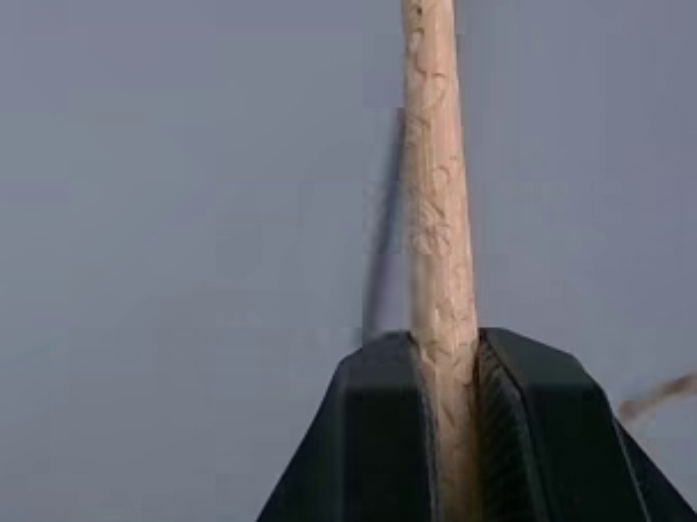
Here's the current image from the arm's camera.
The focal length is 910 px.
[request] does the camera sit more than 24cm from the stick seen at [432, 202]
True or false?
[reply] False.
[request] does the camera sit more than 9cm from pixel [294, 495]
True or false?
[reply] False.
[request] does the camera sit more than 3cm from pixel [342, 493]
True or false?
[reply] True.
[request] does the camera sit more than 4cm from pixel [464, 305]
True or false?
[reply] True.
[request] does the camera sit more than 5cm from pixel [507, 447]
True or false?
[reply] True.
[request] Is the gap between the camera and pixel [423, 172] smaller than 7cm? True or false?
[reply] False.
